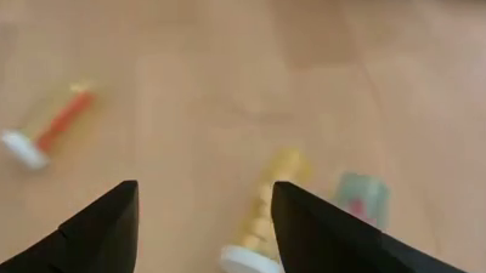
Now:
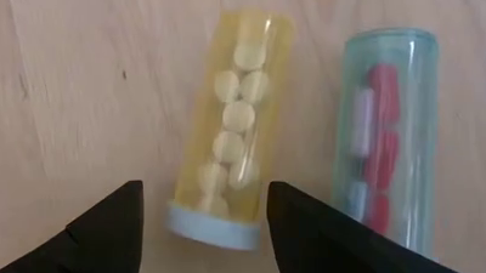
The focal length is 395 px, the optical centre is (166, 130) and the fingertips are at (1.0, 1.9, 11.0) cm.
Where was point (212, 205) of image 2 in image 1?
[258, 245]
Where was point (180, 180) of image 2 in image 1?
[235, 229]
